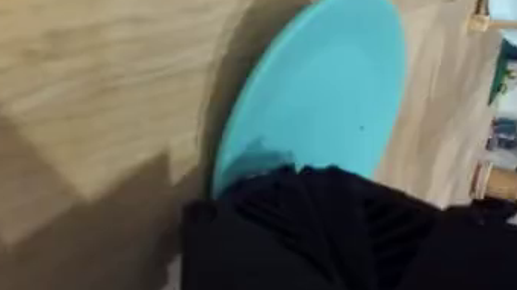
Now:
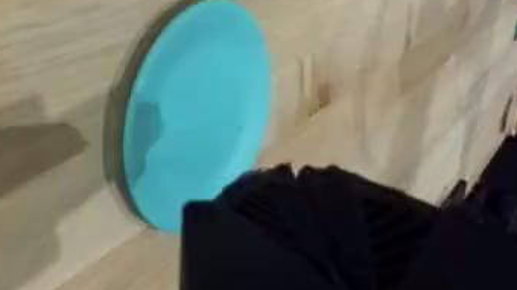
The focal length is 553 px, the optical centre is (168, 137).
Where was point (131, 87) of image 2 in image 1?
[223, 118]
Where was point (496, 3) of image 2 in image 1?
[483, 67]
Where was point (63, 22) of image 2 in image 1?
[171, 21]
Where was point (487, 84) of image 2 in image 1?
[469, 147]
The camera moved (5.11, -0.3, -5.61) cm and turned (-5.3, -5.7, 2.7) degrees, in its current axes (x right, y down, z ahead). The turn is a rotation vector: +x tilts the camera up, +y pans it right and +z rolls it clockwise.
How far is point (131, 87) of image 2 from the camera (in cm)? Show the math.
In image 1: (223, 118)
Lens distortion: small
With the camera's turn undone = (223, 118) rotated by (5.3, 5.7, -2.7) degrees = (278, 62)
Parallax in x = 278 - 131 = 147 px
Pixels from centre = 278 - 168 = 110 px
Depth = (focal length · move right - pixels from centre · move ahead) / parallax = (553 · 5.11 - 110 · (-5.61)) / 147 = (2825.83 - (-617.1)) / 147 = 3442.93 / 147 = 23.4 cm
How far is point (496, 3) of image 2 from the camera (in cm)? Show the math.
In image 1: (483, 67)
Lens distortion: small
With the camera's turn undone = (483, 67) rotated by (5.3, 5.7, -2.7) degrees = (562, -10)
Parallax in x = 562 - 496 = 66 px
Pixels from centre = 562 - 168 = 394 px
Depth = (focal length · move right - pixels from centre · move ahead) / parallax = (553 · 5.11 - 394 · (-5.61)) / 66 = (2825.83 - (-2210.34)) / 66 = 5036.17 / 66 = 76.3 cm
